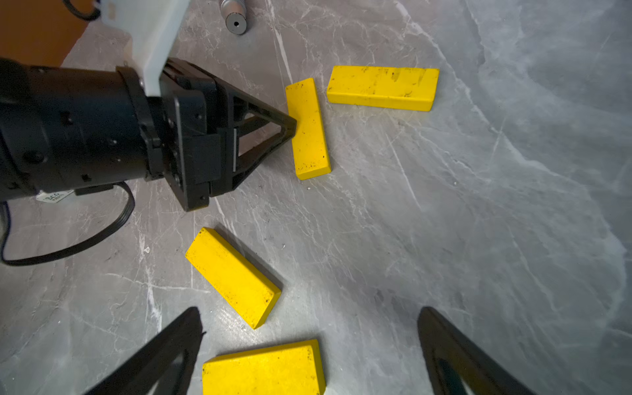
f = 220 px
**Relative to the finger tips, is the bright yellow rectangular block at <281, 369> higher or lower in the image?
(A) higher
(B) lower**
(B)

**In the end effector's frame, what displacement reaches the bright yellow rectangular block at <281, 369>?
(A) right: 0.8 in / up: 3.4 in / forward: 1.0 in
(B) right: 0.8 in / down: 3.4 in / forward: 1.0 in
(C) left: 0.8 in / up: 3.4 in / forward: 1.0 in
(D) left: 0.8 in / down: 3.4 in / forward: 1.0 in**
(D)

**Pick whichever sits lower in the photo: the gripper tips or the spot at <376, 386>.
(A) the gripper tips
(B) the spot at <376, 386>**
(B)

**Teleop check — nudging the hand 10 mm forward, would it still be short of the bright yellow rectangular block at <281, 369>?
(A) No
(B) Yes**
(B)

